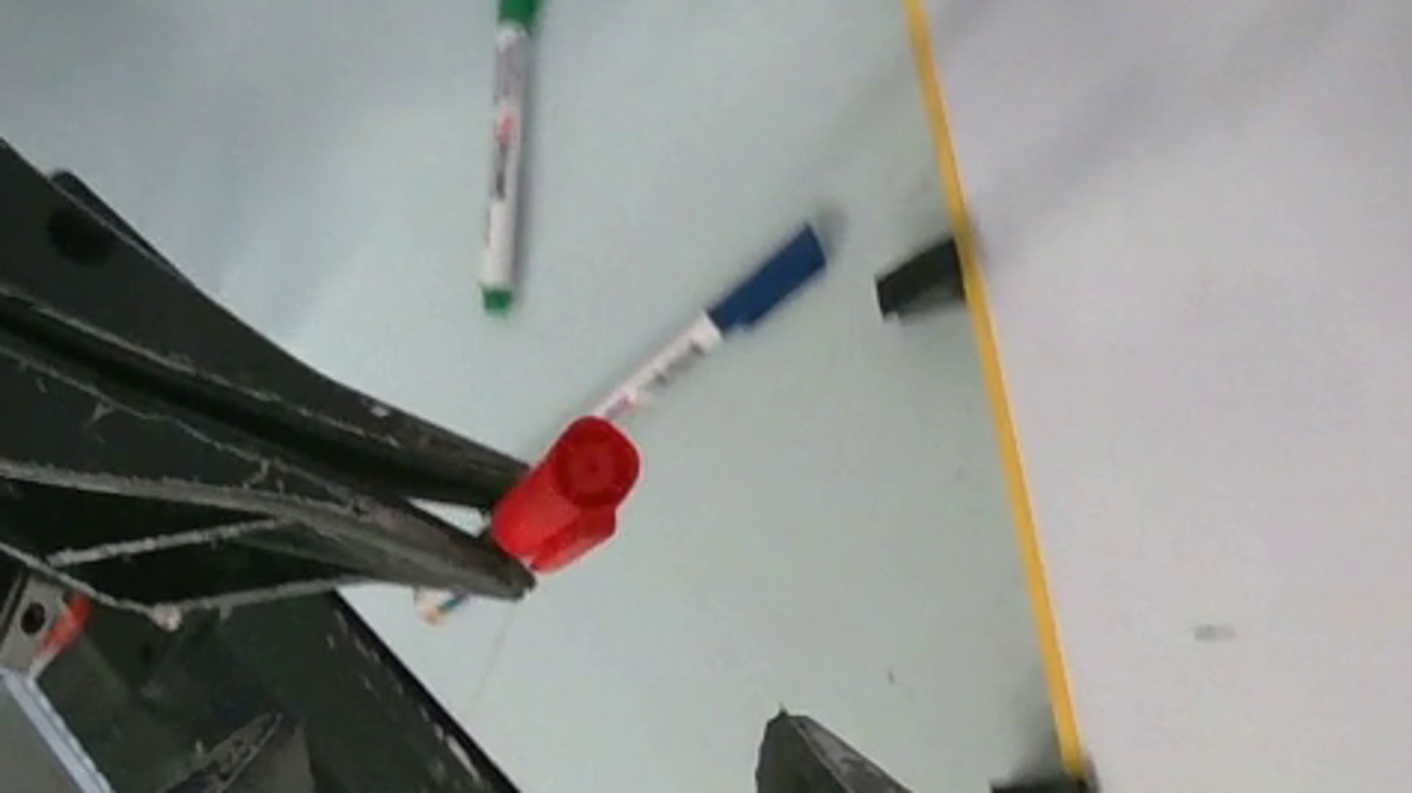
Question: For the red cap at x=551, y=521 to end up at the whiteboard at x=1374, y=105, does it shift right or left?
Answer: right

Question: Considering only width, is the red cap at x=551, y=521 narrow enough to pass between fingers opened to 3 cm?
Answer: Yes.

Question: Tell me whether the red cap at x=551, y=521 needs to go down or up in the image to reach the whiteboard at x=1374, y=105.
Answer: up

